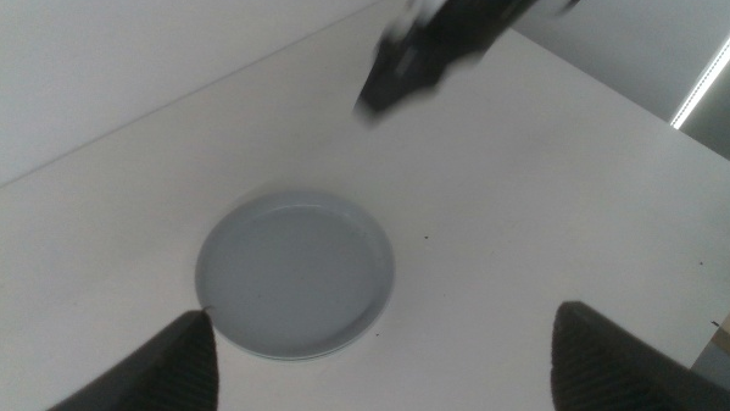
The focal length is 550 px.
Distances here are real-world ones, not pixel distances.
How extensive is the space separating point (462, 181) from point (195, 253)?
0.988 ft

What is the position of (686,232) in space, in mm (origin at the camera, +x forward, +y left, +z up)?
(598, -350, -29)

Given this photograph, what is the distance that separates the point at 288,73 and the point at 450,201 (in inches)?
11.30

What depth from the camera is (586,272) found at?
563 mm

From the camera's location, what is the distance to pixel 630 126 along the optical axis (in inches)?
27.41

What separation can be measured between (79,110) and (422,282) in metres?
0.41

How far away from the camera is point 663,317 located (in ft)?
1.76

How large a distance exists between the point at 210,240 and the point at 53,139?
0.22 meters

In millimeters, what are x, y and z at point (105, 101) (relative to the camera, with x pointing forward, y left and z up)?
(624, 290, 116)

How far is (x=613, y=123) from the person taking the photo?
0.70 m

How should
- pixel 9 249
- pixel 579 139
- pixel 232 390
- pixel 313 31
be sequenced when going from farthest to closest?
pixel 313 31, pixel 579 139, pixel 9 249, pixel 232 390

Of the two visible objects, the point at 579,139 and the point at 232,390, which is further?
the point at 579,139

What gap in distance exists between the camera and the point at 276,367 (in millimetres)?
490

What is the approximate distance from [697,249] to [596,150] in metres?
0.16

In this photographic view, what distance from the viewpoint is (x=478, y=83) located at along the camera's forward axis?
73.5cm

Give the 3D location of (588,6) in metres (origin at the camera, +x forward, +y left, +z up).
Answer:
(0.859, -0.346, 0.309)

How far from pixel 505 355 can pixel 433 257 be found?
119 mm

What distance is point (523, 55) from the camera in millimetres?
776

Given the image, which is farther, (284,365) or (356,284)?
(356,284)

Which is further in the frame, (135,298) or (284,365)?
(135,298)

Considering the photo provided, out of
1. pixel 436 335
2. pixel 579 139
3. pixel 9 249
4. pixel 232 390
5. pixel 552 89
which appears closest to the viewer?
pixel 232 390

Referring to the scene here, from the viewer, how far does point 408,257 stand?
566mm

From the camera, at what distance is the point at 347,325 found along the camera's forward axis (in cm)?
51.3
